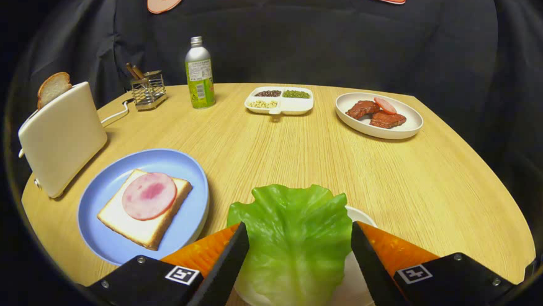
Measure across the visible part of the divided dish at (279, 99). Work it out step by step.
Actual span: about 17.0 cm
Edge pixels: (245, 100), (314, 100)
Span in the image = 314 - 245 = 69 px
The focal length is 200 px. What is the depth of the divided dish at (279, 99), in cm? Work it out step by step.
Depth = focal length * actual span / span in the image = 200 * 17.0 / 69 = 49.3 cm
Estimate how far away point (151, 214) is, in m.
0.166
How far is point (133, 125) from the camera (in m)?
0.381
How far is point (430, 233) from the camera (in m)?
0.188
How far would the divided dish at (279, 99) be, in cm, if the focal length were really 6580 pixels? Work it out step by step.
Depth = focal length * actual span / span in the image = 6580 * 17.0 / 69 = 1621.2 cm
